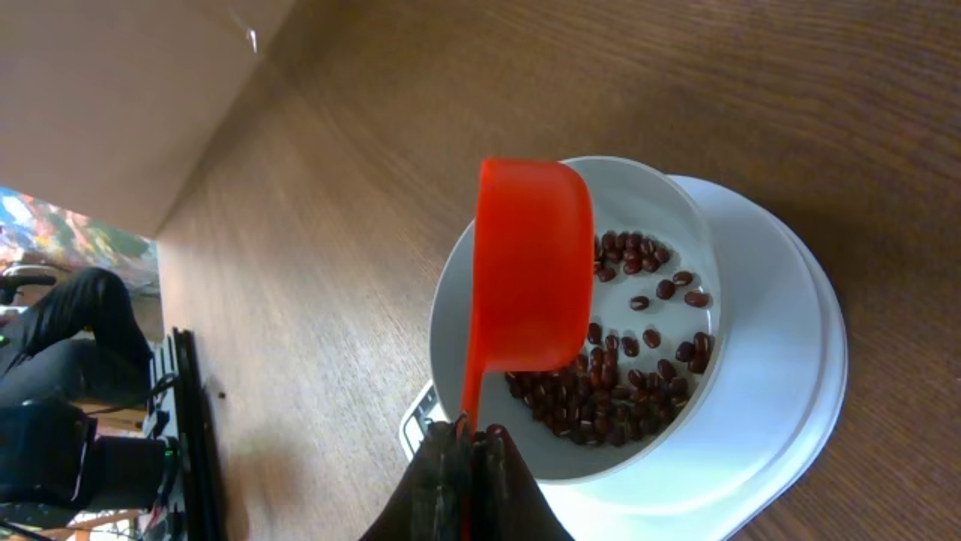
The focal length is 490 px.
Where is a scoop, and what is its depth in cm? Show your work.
Pixel: (535, 220)
Edge pixels: (474, 293), (589, 302)
Apparent size = √((589 − 474)² + (302 − 293)²) = 115 px
Physical size ≈ 2.5 cm
Distance = focal length × physical size / apparent size = 490 × 2.5 / 115 = 10.7 cm
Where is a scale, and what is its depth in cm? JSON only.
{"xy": [685, 495], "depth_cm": 17.3}
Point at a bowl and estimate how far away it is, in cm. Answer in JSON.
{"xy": [641, 203], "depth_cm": 19.1}
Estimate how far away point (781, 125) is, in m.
0.232
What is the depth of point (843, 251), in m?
0.199
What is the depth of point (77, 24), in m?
0.686
